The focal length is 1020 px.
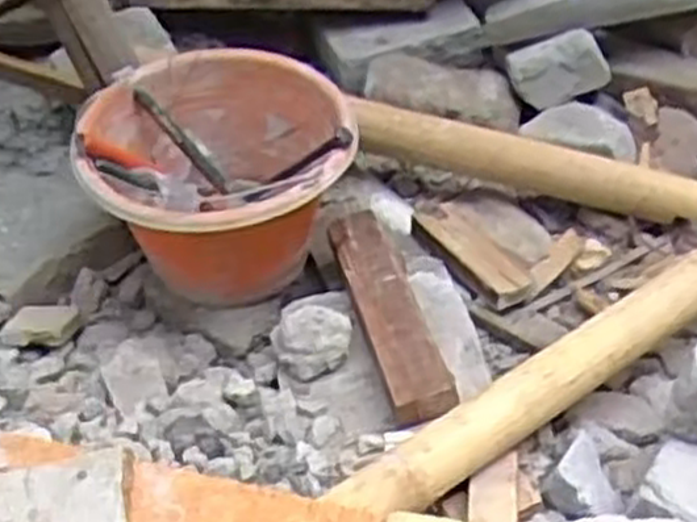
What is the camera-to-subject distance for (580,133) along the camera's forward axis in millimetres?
1181

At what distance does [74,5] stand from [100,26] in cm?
3.2

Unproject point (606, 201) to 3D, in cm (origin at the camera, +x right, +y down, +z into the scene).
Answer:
(29.1, -6.7, 113.5)

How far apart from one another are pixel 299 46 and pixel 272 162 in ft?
1.272

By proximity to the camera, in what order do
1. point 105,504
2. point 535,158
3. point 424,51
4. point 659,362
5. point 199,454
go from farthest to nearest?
point 424,51 → point 535,158 → point 659,362 → point 199,454 → point 105,504

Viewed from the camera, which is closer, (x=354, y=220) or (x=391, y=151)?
(x=354, y=220)

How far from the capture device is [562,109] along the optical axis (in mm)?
1215

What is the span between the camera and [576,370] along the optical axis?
0.836m

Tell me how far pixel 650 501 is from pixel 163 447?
0.399m

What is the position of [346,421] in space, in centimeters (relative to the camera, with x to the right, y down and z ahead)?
(-0.1, 14.0, 89.5)

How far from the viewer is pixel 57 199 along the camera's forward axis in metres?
1.111

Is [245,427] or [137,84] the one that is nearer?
[245,427]

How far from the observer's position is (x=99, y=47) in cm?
103.0

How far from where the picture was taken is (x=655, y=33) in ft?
4.150

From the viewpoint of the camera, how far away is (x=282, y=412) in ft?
2.959

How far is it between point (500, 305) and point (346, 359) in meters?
0.185

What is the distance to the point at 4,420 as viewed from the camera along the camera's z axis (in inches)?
35.81

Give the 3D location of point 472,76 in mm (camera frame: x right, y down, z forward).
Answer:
(157, -232, 1274)

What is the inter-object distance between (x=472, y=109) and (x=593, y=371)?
1.520 feet

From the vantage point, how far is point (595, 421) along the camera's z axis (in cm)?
90.8

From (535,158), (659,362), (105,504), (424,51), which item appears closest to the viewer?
(105,504)

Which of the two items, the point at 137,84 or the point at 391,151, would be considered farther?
the point at 391,151

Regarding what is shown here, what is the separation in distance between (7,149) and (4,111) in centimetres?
5.3
